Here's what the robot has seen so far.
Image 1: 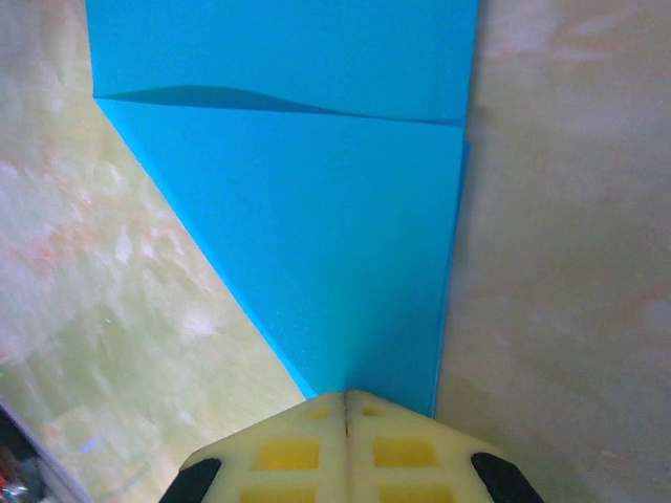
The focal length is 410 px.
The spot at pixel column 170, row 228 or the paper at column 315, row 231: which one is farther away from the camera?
The spot at pixel column 170, row 228.
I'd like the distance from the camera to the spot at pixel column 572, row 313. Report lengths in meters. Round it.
0.06 meters.
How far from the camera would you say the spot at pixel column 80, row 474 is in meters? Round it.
0.24 meters.
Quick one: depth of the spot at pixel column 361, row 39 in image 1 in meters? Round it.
0.07 meters.
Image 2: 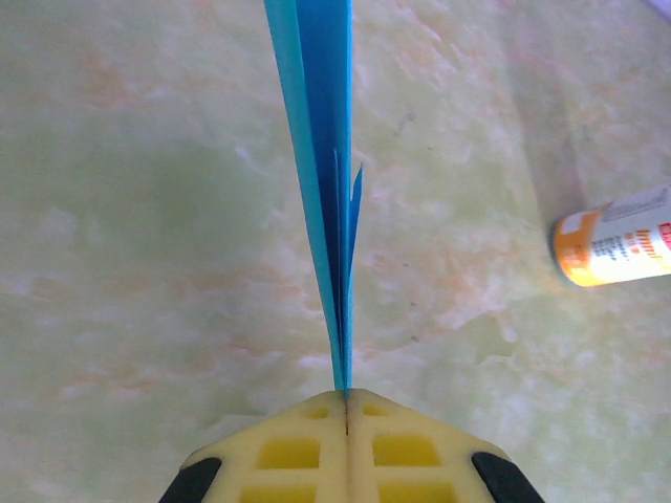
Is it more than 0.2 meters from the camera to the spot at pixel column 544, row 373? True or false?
True.
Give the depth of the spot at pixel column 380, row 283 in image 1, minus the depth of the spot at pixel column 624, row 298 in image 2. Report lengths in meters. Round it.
-0.24 meters.
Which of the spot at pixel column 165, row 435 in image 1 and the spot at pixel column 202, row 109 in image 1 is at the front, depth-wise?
The spot at pixel column 202, row 109 in image 1.
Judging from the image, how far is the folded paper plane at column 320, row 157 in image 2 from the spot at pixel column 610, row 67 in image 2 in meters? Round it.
0.43 meters.
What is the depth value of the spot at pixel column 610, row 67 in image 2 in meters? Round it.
0.39 meters.
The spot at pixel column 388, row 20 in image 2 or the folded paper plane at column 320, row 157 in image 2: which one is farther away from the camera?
The spot at pixel column 388, row 20 in image 2.
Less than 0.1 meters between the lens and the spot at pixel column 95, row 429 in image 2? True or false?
False.
